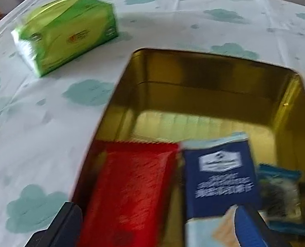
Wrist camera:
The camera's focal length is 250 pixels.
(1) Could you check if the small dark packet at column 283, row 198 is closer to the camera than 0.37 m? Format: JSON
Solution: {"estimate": true}
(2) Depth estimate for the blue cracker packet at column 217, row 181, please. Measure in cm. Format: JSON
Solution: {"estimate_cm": 16.9}
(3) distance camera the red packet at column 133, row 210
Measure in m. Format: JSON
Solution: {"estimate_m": 0.160}
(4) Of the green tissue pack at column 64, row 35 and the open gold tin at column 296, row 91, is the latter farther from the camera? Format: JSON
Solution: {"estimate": false}
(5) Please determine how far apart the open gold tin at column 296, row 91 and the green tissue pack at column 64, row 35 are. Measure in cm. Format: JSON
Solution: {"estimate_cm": 28.1}
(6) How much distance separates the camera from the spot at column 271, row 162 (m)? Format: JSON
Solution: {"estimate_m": 0.218}
